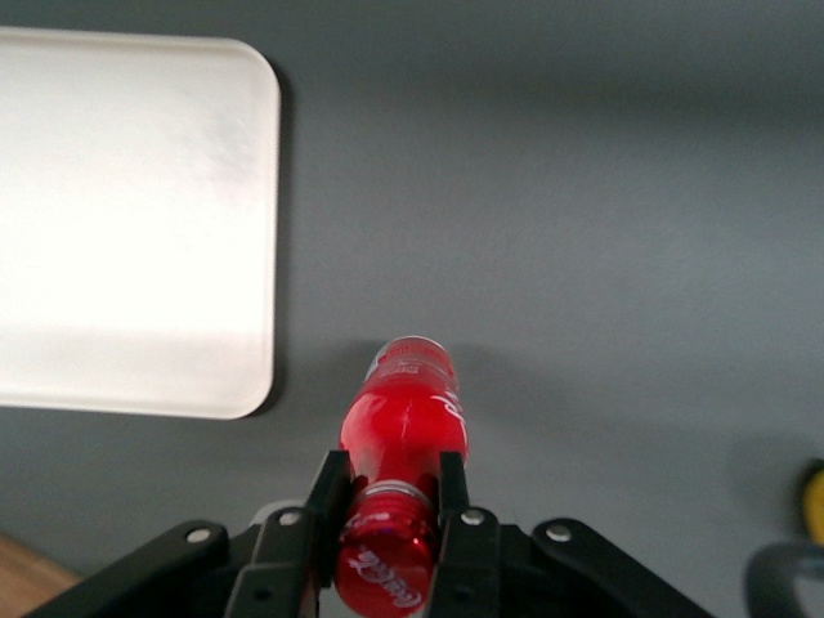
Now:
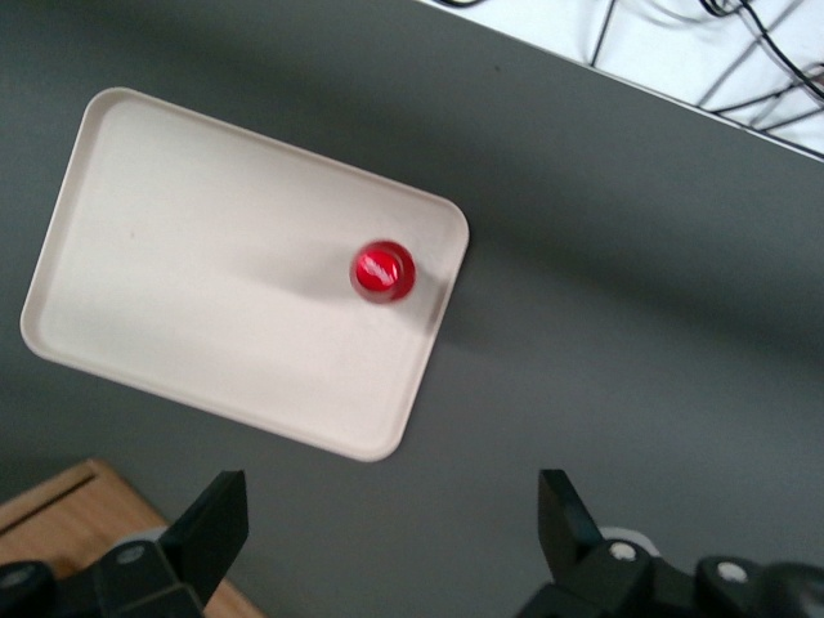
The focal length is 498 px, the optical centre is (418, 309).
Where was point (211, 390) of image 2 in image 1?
[25, 379]
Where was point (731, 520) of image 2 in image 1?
[756, 379]
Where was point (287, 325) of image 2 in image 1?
[89, 271]
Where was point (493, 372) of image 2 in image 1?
[371, 262]
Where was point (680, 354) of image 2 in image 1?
[624, 168]
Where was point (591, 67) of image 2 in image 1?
out of view
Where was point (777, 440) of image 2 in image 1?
[796, 253]
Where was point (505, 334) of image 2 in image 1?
[371, 205]
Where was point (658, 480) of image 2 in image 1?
[638, 350]
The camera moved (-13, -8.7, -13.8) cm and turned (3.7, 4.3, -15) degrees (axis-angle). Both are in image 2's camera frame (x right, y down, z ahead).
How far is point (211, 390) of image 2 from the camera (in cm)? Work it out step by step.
Same point in image 1: (25, 379)
Lens distortion: small
Corrected for the turn = (25, 379) rotated by (-3.7, -4.3, 15) degrees = (-51, 300)
Disparity in x = -51 − 211 = -262 px
Pixels from centre = -51 − 418 = -469 px
Depth = (focal length × move right − pixels from centre × move ahead) ÷ disparity = (498 × (-13) − (-469) × (-13.8)) ÷ (-262) = (-6474 − 6472.2) ÷ (-262) = -12946.2 ÷ (-262) = 49.4 cm
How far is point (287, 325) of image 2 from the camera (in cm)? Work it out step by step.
Same point in image 1: (89, 271)
Lens distortion: small
Corrected for the turn = (89, 271) rotated by (-3.7, -4.3, 15) degrees = (54, 209)
Disparity in x = 54 − 287 = -233 px
Pixels from centre = 54 − 418 = -364 px
Depth = (focal length × move right − pixels from centre × move ahead) ÷ disparity = (498 × (-13) − (-364) × (-13.8)) ÷ (-233) = (-6474 − 5023.2) ÷ (-233) = -11497.2 ÷ (-233) = 49.3 cm
